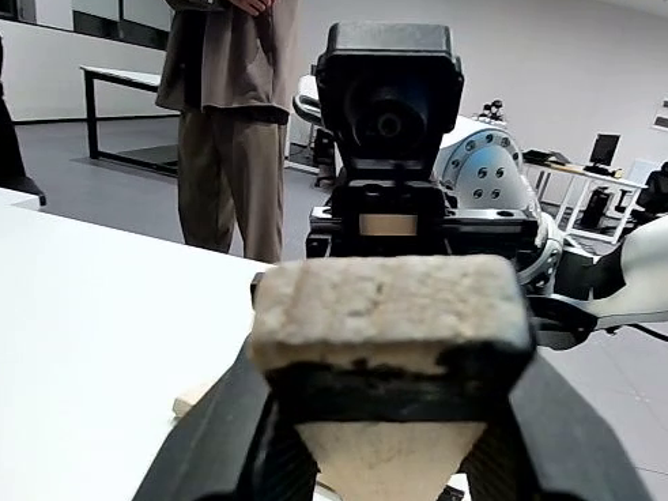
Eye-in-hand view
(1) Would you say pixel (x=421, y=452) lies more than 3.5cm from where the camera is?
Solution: Yes
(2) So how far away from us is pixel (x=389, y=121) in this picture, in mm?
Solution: Roughly 163mm
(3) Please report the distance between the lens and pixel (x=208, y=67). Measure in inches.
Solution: Roughly 44.1in
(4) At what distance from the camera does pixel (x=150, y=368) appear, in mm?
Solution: Roughly 388mm
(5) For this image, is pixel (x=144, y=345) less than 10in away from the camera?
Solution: No
